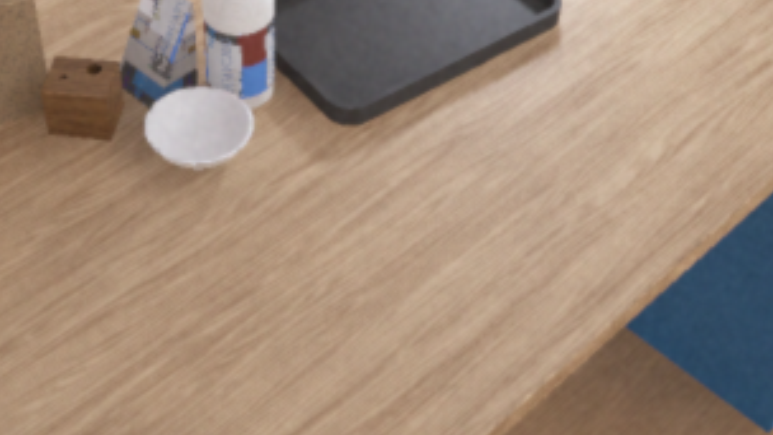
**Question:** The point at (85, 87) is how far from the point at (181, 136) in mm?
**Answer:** 101

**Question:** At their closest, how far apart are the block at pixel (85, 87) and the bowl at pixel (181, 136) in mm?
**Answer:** 34

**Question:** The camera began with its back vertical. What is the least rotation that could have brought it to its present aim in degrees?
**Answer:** 49

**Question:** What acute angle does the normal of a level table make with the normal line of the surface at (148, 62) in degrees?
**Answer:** 61

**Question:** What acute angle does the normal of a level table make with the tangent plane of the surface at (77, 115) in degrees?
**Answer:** 0

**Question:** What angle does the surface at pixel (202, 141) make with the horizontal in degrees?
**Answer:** 0

